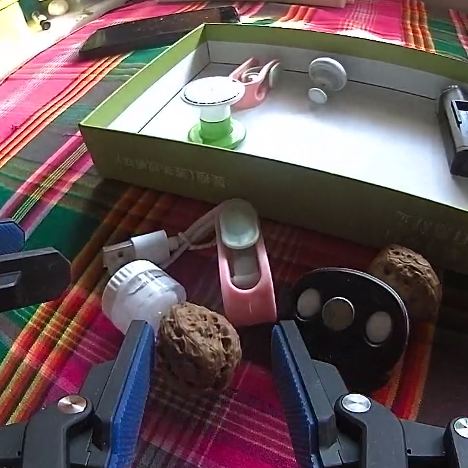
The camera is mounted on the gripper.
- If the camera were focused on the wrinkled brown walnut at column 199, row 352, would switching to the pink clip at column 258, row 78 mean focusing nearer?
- No
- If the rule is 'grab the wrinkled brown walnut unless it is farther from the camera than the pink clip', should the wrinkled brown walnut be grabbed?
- Yes
